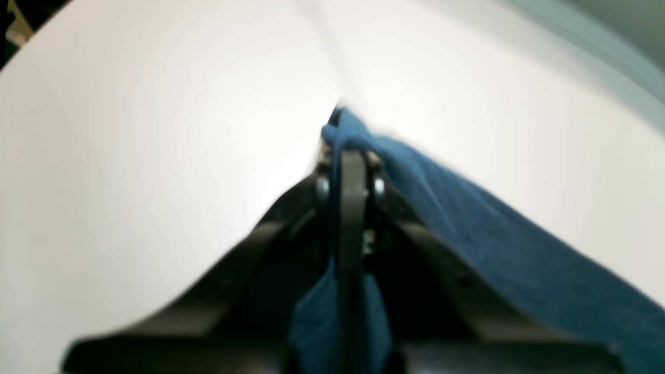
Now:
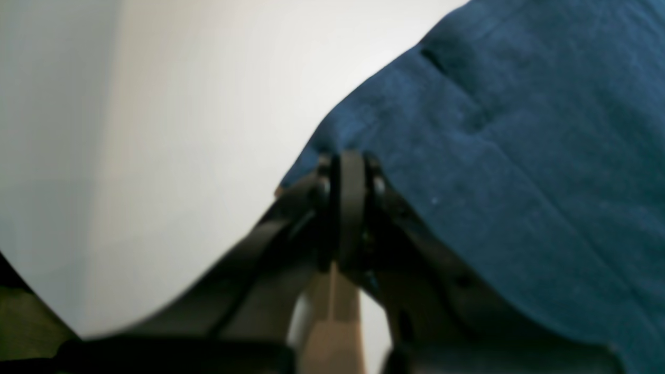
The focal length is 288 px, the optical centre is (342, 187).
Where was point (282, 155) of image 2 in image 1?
out of view
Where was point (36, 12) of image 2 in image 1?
out of view
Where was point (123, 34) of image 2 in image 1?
out of view
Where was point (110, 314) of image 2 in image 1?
out of view
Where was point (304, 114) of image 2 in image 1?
out of view
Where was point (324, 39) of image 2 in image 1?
out of view
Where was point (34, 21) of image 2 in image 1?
out of view
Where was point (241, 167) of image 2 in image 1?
out of view
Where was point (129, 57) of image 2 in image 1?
out of view
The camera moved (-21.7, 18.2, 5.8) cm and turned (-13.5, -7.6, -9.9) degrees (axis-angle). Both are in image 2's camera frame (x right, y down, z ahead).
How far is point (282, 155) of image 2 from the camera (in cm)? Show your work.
Same point in image 1: out of view, so can't triangulate
Depth ≈ 11.9 cm
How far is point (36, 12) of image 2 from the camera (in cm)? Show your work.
Same point in image 1: out of view, so can't triangulate
Depth ≈ 12.4 cm
